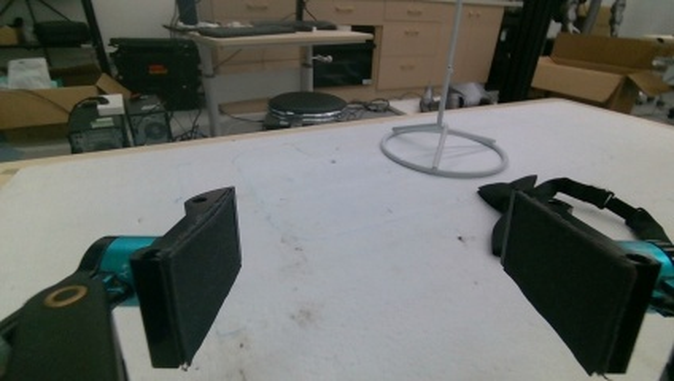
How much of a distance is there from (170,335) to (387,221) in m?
0.208

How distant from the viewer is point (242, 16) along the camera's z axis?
224.9 centimetres

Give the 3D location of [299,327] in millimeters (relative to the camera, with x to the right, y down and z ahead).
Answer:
(-19, 70, 175)

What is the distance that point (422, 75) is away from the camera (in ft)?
9.825

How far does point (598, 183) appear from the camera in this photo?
33.5 centimetres

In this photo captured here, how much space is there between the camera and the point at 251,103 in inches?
80.94

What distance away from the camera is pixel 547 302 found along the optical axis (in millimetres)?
82

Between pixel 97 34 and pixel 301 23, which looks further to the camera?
pixel 97 34

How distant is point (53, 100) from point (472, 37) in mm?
3015

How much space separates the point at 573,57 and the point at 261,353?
2.398m

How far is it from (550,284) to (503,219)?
186 millimetres

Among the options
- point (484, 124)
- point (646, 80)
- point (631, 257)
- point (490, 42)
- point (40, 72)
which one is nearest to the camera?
point (631, 257)

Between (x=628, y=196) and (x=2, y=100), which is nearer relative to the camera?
(x=628, y=196)

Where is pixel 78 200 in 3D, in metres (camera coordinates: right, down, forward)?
(-0.204, 0.008, 0.270)

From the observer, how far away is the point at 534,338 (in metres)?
0.174

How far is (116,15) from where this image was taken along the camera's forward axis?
8.133 feet

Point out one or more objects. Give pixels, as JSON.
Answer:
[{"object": "bow tie", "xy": [574, 191]}]

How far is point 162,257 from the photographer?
64mm
